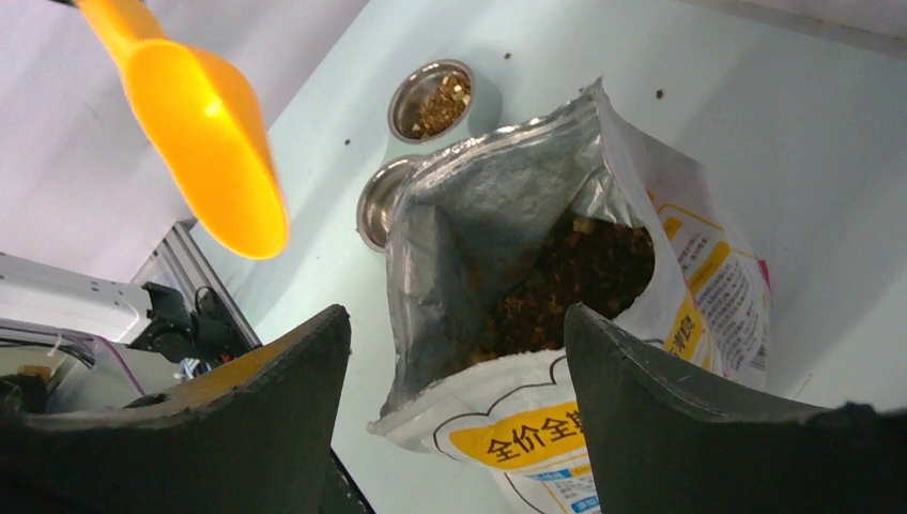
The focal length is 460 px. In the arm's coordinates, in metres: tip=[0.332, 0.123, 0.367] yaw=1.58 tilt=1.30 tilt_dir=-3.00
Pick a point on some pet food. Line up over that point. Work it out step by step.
Pet food: pixel (578, 268)
Spot straight below the gripper: (517, 347)
Error right in the image ≈ 0.004 m
Error up in the image ≈ 0.089 m
Image right, in the arm's axes = (cos(yaw), sin(yaw)) = (cos(1.58), sin(1.58)) = (-0.009, 1.000)
Image up, in the arm's axes = (-sin(yaw), cos(yaw)) = (-1.000, -0.009)
Move = error right × image right + error up × image up = 0.004 × (-0.009, 1.000) + 0.089 × (-1.000, -0.009) = (-0.089, 0.003) m
Goal = tip + move = (0.332, 0.123) + (-0.089, 0.003) = (0.243, 0.126) m
Length of the move = √((-0.089)² + 0.003²) = 0.089 m
Lined up before moving (within 0.02 m)? 0.089 ≥ 0.02, so no
